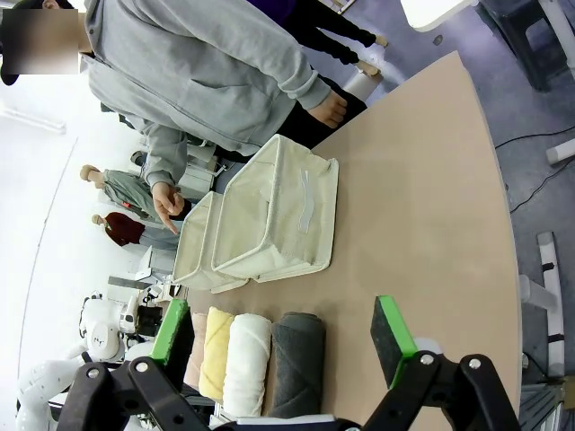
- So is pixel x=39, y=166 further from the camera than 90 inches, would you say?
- Yes
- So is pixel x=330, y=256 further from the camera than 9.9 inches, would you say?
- Yes
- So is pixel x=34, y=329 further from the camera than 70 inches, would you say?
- Yes
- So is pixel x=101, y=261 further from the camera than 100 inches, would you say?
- Yes
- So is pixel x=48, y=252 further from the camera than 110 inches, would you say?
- Yes
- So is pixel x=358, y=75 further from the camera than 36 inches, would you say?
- Yes
